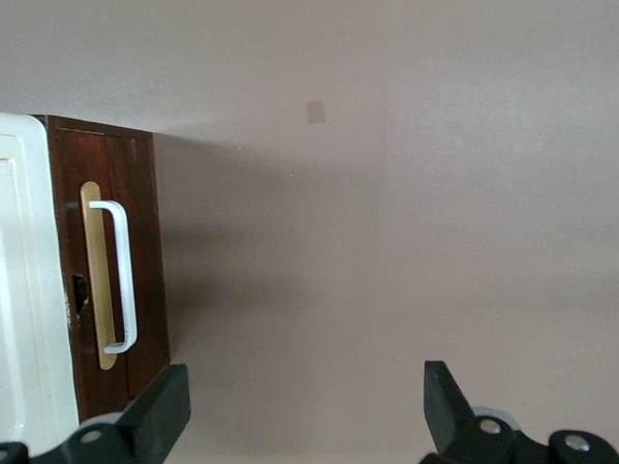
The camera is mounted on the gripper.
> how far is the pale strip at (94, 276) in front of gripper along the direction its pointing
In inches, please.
Approximately 10.1 inches
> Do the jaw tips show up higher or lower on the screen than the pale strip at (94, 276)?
Lower
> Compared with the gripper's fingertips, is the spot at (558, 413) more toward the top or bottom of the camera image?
Bottom
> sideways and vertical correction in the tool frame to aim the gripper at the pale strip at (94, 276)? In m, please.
Left 0.240 meters; down 0.049 meters
